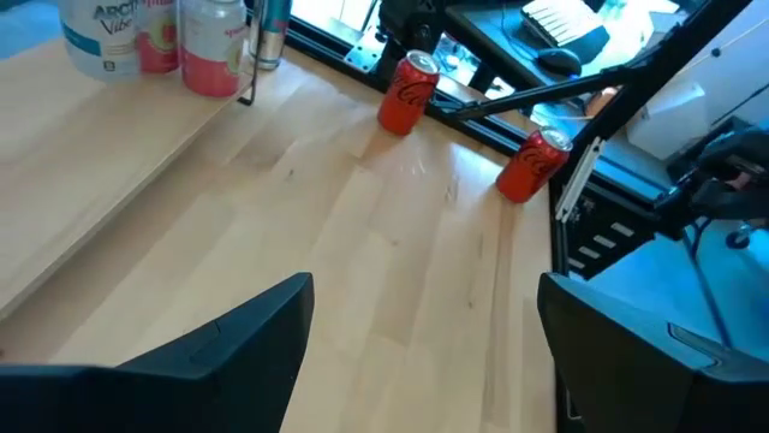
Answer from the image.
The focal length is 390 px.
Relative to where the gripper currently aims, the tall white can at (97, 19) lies 29.1 centimeters to the left and 11.0 centimeters up.
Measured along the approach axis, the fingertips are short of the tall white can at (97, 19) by 31.6 centimeters.
